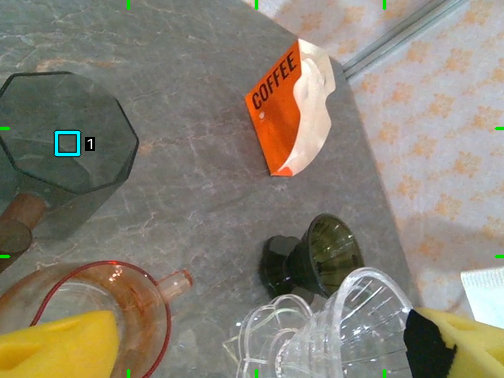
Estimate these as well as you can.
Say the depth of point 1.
Looks like 19.4 cm.

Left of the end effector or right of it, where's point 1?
I'd say left.

